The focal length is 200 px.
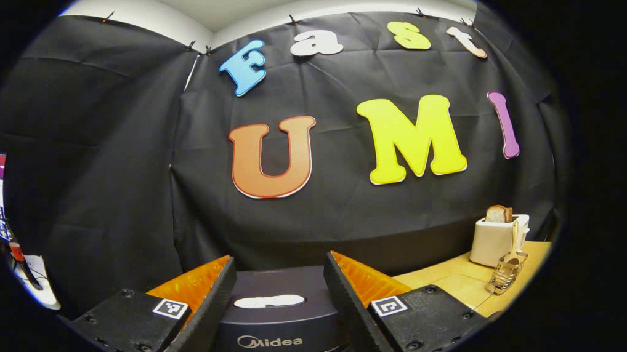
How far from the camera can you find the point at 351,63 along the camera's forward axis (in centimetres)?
59.1

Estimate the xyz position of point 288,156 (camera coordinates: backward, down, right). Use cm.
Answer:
(-59.0, -6.7, -7.6)

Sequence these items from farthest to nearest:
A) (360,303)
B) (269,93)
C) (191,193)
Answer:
1. (269,93)
2. (191,193)
3. (360,303)

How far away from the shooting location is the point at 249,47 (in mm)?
685

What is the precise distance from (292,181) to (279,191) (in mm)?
49

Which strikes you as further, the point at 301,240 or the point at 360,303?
the point at 301,240

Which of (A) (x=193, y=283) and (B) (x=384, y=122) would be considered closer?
(A) (x=193, y=283)

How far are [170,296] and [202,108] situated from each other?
831mm

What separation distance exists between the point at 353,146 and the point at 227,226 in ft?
1.586

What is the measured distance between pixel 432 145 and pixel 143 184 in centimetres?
98.3

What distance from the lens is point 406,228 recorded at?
1.677ft

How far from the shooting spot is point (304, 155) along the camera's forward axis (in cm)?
58.4

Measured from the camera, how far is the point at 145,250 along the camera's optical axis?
453 millimetres

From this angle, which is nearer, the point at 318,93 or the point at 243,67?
the point at 318,93

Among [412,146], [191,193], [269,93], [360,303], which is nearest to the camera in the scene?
[360,303]

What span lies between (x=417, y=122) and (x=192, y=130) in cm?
81.0

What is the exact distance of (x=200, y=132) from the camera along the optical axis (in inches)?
25.51

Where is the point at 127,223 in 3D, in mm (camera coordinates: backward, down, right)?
(-424, 197, -635)

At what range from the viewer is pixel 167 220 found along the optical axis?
562 millimetres

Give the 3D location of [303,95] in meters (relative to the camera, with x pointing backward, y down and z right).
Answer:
(-0.623, -0.318, -0.027)

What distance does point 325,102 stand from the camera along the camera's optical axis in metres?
0.601

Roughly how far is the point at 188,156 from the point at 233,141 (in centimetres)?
19.8

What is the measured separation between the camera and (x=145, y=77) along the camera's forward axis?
0.509 meters
